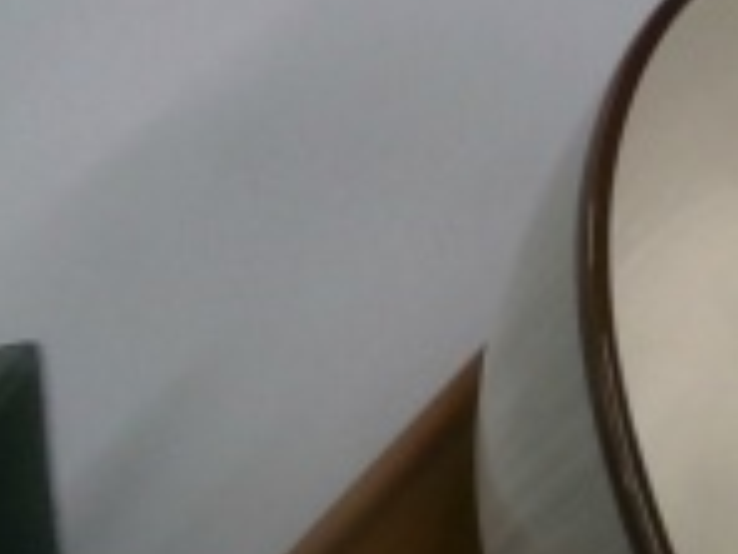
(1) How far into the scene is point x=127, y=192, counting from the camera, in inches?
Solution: Around 5.8 in.
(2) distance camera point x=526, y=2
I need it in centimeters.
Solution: Around 18.7 cm.
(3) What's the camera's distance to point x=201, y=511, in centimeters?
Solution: Around 13.0 cm.
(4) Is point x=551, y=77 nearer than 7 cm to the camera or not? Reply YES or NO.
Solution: NO.
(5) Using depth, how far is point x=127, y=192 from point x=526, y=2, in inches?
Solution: Around 3.1 in.
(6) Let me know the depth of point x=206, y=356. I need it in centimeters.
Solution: Around 14.0 cm.
